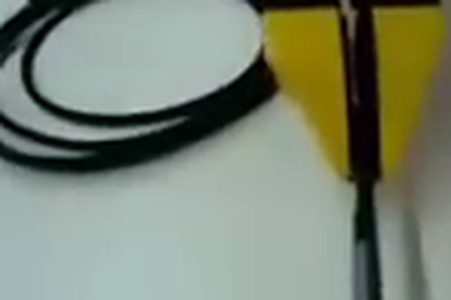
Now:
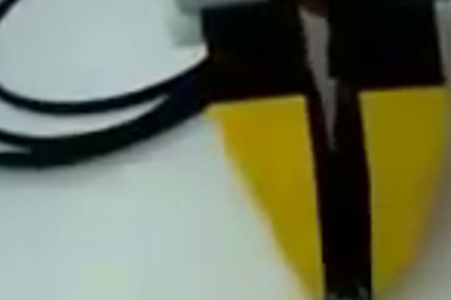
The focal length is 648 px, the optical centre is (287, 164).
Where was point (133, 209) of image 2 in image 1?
[167, 211]
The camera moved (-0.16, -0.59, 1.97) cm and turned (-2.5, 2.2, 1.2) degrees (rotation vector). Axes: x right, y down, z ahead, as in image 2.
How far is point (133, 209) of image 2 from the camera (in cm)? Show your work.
Match in image 1: (167, 211)
Lens distortion: small
Without the rotation = (167, 211) rotated by (2.5, -2.2, -1.2) degrees = (142, 186)
Shift in y = 186 - 209 = -23 px
Pixels from centre = 186 - 164 = 22 px
Depth = (focal length * move down - pixels from centre * move ahead) / shift = (648 * (-0.59) - 22 * 1.97) / (-23) = (-382.32 - 43.34) / (-23) = -425.66 / (-23) = 18.5 cm
